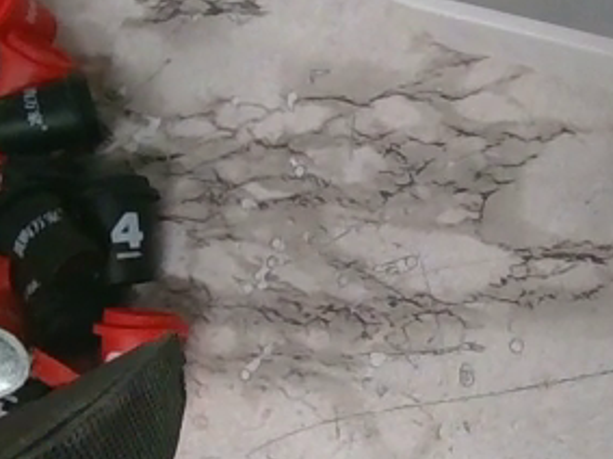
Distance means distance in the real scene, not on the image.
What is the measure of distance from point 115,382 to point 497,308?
217 millimetres

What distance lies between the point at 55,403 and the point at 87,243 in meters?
0.238

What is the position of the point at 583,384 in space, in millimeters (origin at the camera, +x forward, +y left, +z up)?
(298, -101, -56)

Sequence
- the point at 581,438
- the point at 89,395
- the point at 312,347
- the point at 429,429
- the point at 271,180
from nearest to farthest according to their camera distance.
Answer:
the point at 89,395, the point at 581,438, the point at 429,429, the point at 312,347, the point at 271,180

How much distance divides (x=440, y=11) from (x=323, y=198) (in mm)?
102

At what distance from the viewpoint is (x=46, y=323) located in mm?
363

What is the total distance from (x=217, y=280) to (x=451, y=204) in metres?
0.105

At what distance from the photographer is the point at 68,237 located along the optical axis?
13.65 inches

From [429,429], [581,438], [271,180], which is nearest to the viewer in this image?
[581,438]

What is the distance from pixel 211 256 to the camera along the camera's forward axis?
372 mm

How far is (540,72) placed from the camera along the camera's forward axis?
13.05 inches

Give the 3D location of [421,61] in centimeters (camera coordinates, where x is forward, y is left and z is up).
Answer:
(35.4, -4.8, 7.0)

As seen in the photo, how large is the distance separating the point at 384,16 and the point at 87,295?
0.170 metres

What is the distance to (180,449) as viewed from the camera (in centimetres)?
35.7

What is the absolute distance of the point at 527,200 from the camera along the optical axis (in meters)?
0.322

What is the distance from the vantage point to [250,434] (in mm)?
346

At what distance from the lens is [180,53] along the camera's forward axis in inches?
15.87

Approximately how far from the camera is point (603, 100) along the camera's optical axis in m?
0.318

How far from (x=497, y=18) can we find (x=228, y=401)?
18.5 centimetres

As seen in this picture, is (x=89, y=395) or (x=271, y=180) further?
(x=271, y=180)

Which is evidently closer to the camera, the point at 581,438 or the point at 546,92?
the point at 581,438

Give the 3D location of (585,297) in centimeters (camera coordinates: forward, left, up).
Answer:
(30.4, -10.3, -2.5)

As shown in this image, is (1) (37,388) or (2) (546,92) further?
(1) (37,388)
